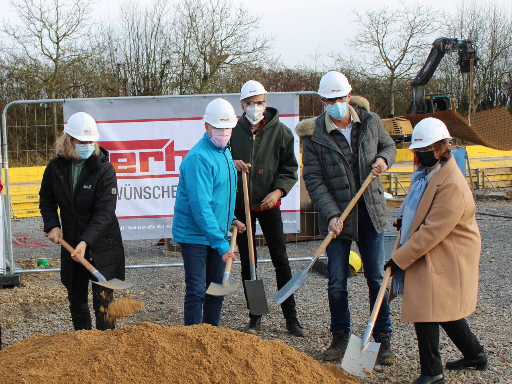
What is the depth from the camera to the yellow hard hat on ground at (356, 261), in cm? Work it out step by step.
Edge pixels: (353, 251), (356, 275)
True size across the line of sight ≈ 32.5 cm
Size in the image = √((356 − 353)² + (275 − 251)²) = 24 px
Focal length ≈ 660 px
Distance = focal length × true size ÷ size in the image = 660 × 32.5 ÷ 24 = 893.8 cm
